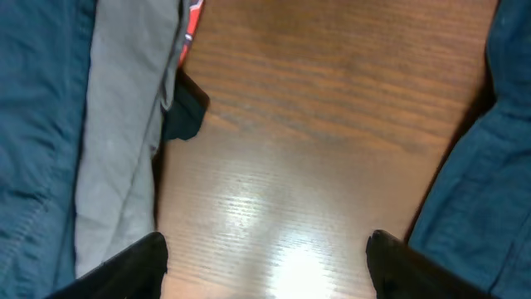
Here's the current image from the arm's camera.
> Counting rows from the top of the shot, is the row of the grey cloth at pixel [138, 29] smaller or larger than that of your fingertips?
smaller
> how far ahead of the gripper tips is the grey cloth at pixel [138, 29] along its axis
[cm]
16.8cm
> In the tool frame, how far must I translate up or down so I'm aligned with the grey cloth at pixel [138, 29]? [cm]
6.4cm up
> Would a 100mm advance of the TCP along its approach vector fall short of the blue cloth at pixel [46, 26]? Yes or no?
yes
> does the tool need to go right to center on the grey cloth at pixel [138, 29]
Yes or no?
no
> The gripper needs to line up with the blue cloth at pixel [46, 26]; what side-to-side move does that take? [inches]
6.9in left
